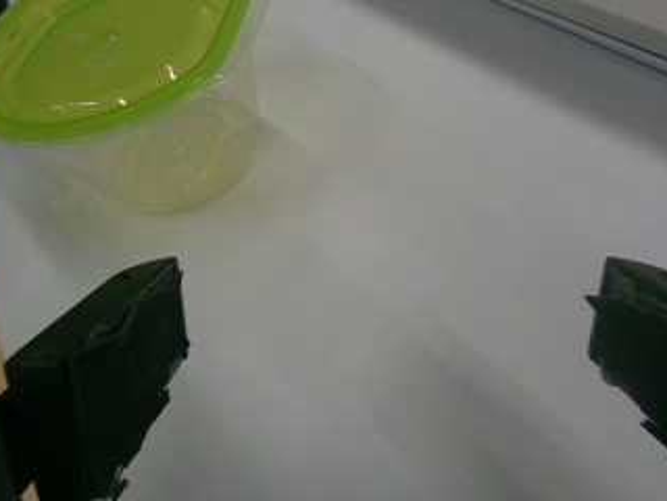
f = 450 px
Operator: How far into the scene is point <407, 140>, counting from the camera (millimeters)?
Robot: 191 millimeters
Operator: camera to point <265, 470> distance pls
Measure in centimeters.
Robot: 13.5 centimeters
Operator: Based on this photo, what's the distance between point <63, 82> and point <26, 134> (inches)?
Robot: 1.1 inches
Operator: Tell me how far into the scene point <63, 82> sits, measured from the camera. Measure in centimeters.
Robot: 15.6 centimeters
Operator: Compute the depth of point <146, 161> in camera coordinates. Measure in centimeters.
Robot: 21.2 centimeters
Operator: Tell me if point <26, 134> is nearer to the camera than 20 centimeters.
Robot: yep
